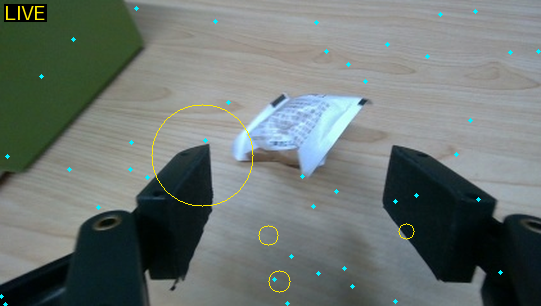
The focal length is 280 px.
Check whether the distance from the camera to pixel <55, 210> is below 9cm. no
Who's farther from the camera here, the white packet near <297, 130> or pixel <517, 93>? Pixel <517, 93> is deeper.
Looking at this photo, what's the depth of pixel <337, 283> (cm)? Its depth is about 10.9cm.
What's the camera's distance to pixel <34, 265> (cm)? About 12.1cm from the camera.
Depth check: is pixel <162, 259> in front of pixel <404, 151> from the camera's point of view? yes
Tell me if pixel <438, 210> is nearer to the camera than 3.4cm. no
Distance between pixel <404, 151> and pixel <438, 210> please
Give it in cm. ~2.4cm
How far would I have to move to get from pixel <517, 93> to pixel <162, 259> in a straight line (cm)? I get 20.1cm.
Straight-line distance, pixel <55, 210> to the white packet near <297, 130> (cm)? Straight line: 12.4cm.
